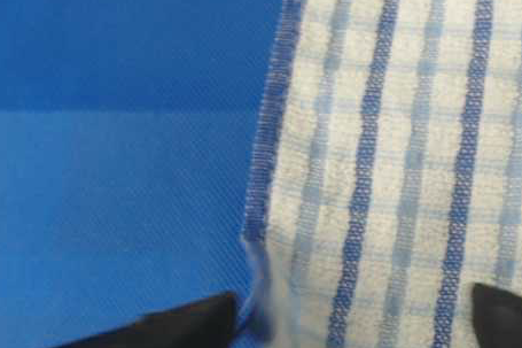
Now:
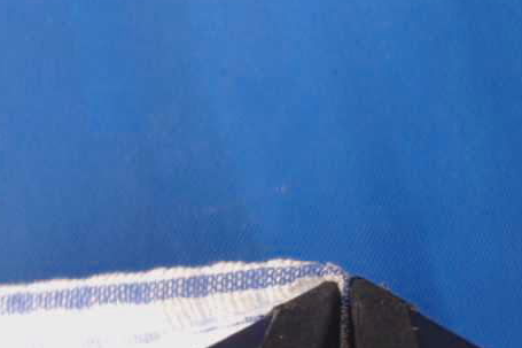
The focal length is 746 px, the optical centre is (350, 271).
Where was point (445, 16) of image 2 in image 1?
out of view
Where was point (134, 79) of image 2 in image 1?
out of view
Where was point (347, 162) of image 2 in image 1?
out of view
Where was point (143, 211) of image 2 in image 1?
out of view
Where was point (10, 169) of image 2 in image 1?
out of view
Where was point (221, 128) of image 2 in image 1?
out of view
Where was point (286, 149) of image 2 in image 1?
out of view
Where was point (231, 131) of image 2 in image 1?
out of view
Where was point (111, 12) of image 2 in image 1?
out of view
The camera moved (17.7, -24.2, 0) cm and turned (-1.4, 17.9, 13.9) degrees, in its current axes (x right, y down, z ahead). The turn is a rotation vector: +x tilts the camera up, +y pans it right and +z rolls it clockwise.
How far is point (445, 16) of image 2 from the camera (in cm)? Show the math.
Same point in image 1: out of view, so can't triangulate
Estimated depth ≈ 27.4 cm
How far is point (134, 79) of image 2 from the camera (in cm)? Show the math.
Same point in image 1: out of view, so can't triangulate
Estimated depth ≈ 25.9 cm
